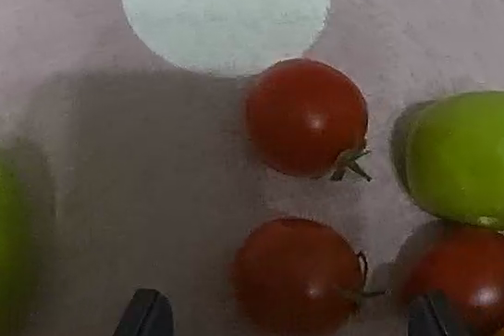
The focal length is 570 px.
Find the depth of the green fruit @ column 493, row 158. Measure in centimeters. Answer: It's 12.9 centimeters away.
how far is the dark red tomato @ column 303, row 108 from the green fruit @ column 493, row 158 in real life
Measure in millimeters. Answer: Somewhere around 48 millimeters.
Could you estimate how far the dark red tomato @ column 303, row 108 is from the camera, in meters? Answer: 0.140 meters.
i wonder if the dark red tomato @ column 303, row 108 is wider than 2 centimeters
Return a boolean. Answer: true
